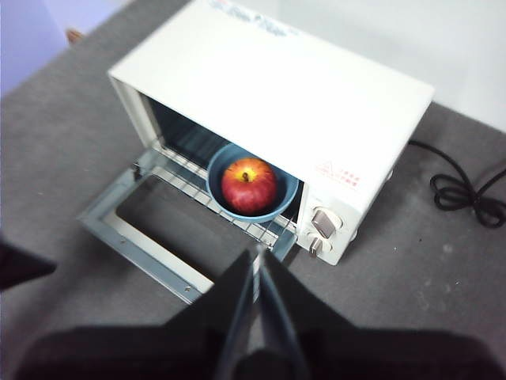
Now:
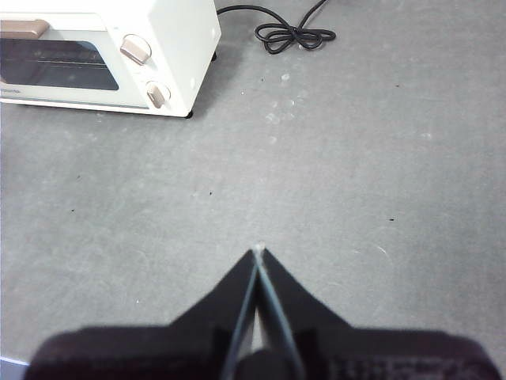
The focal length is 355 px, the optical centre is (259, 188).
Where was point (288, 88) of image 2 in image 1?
[448, 265]
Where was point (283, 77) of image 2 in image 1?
[445, 247]
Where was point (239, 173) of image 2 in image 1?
hidden
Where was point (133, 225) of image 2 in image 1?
hidden
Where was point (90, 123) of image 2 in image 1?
hidden
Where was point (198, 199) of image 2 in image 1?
hidden
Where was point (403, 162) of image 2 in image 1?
out of view
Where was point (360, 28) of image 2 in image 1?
out of view
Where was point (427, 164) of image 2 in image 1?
out of view
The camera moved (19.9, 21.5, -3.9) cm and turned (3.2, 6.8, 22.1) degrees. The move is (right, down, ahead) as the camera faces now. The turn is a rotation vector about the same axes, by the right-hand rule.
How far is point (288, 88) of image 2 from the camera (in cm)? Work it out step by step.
Match in image 1: (448, 265)
Lens distortion: small
Without the rotation = (448, 265) rotated by (-3.2, -6.8, -22.1) degrees = (417, 215)
Disparity in x = 417 − 288 = 129 px
Pixels from centre = 417 − 259 = 158 px
Depth = (focal length × move right − pixels from centre × move ahead) ÷ disparity = (355 × 19.9 − 158 × (-3.9)) ÷ 129 = (7064.5 − (-616.2)) ÷ 129 = 7680.7 ÷ 129 = 59.5 cm
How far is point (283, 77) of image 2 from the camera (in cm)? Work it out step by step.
Match in image 1: (445, 247)
Lens distortion: small
Without the rotation = (445, 247) rotated by (-3.2, -6.8, -22.1) degrees = (407, 200)
Disparity in x = 407 − 283 = 124 px
Pixels from centre = 407 − 259 = 148 px
Depth = (focal length × move right − pixels from centre × move ahead) ÷ disparity = (355 × 19.9 − 148 × (-3.9)) ÷ 124 = (7064.5 − (-577.2)) ÷ 124 = 7641.7 ÷ 124 = 61.6 cm
